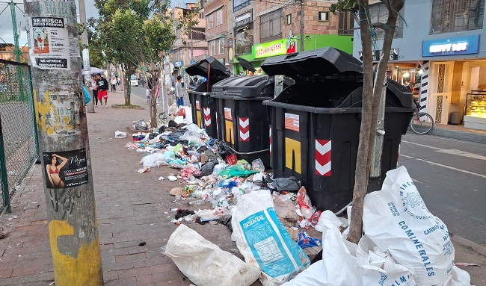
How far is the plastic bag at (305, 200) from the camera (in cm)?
457.4
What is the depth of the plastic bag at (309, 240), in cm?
372.7
